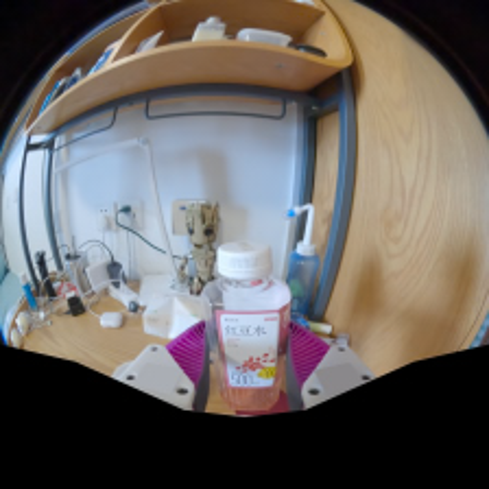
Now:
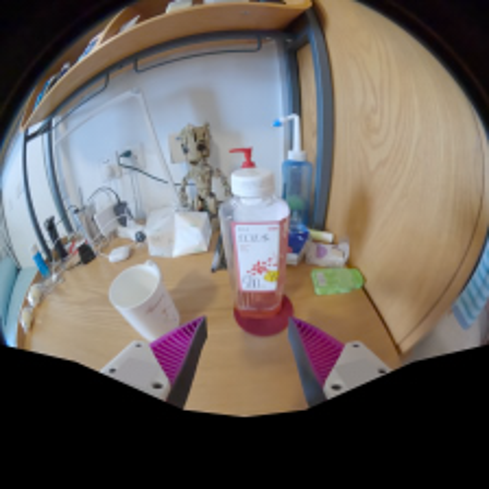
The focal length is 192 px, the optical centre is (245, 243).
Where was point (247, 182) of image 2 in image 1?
moved
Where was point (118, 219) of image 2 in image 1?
[112, 282]
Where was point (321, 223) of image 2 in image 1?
[321, 314]
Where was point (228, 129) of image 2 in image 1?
[235, 204]
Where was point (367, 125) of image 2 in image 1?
[388, 230]
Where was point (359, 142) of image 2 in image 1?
[374, 246]
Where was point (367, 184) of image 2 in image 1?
[375, 290]
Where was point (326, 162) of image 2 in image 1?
[335, 259]
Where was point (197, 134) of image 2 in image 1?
[206, 216]
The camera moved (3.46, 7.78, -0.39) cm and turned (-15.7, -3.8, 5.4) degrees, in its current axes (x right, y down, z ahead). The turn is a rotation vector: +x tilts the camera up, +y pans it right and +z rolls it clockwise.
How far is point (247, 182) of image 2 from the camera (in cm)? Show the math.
Match in image 1: it moved, so can't triangulate
Depth ≈ 14.7 cm
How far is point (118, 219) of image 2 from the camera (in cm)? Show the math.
Match in image 1: (112, 282)
Lens distortion: too large to triangulate
Depth ≈ 44.7 cm
